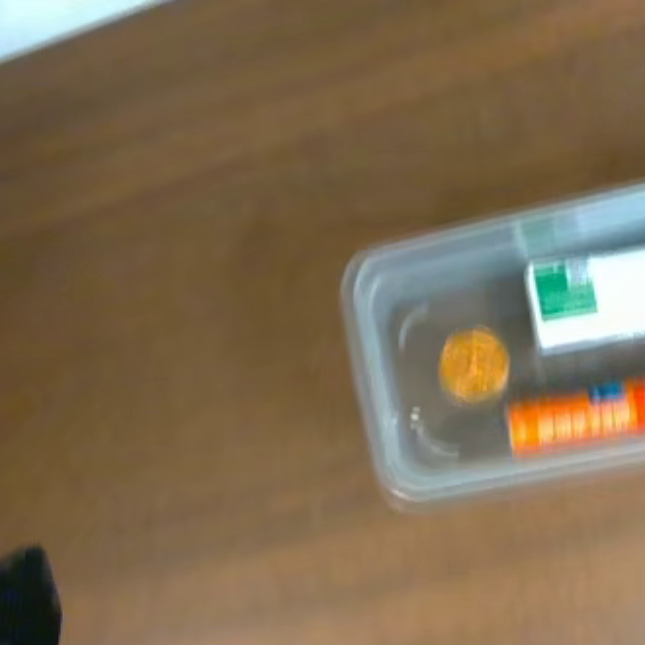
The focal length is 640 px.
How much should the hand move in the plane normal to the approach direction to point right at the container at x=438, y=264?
right by 3.8 cm, down by 4.0 cm
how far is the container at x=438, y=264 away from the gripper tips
27.7 cm
